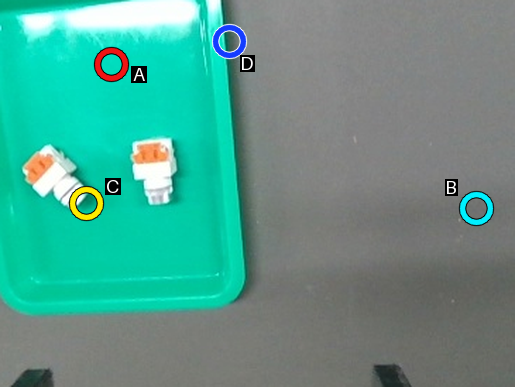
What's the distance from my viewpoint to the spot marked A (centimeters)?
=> 54 cm
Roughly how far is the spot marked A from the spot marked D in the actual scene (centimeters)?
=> 12 cm
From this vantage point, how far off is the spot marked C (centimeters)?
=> 57 cm
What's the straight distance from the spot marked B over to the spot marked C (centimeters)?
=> 40 cm
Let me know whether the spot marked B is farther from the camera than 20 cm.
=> Yes
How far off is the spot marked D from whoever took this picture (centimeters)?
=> 52 cm
